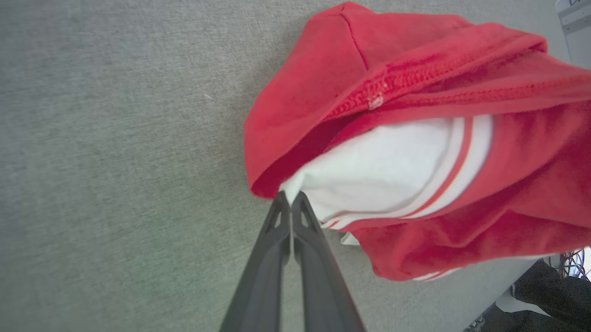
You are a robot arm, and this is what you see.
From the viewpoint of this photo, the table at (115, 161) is 11.2 centimeters away.
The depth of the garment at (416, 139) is 10.0 centimeters.
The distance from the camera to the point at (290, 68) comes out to 12.4 centimeters.
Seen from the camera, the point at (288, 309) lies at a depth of 14.0 centimeters.
